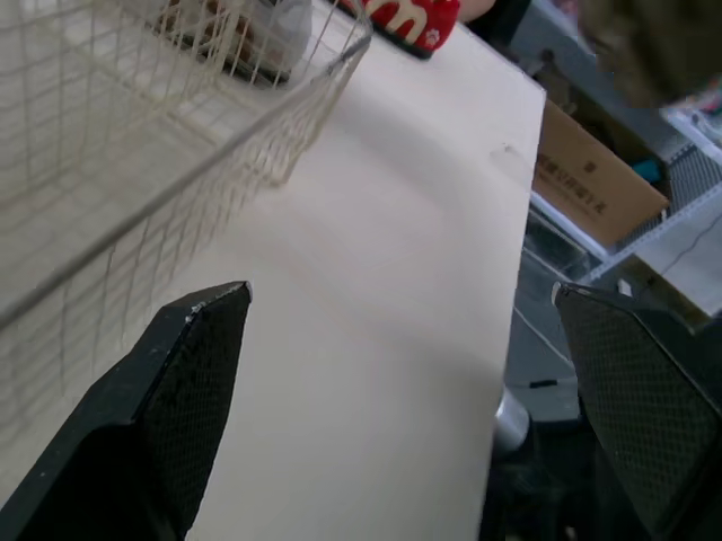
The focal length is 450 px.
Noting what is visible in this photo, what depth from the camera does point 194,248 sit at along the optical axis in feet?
0.724

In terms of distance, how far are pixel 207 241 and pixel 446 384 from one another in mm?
150

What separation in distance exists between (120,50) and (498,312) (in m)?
0.299

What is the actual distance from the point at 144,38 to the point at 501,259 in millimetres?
297

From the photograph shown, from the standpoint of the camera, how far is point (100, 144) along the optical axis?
0.232 meters

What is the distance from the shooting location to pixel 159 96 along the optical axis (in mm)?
272

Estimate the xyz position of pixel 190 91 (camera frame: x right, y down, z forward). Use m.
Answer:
(-0.114, -0.114, 0.288)

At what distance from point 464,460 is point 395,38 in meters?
0.436

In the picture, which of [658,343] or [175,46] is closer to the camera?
[658,343]

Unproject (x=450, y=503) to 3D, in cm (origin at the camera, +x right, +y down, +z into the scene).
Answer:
(4.0, 11.2, 20.8)

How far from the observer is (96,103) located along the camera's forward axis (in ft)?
0.801

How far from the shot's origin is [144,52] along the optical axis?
0.284 m

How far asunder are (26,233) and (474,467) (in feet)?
0.774

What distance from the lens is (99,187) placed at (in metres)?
0.218

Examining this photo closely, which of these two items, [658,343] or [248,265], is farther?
[248,265]

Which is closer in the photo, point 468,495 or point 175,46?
point 468,495

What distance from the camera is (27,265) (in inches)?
7.09

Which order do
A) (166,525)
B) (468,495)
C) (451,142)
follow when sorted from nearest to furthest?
(166,525)
(468,495)
(451,142)

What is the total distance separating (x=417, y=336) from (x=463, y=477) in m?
0.078

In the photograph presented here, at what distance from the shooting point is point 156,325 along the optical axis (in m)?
0.071

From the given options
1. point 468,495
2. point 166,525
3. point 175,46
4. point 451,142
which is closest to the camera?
point 166,525

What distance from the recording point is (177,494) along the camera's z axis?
65 millimetres

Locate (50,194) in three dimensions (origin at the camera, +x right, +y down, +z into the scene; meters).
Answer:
(-0.147, -0.034, 0.204)
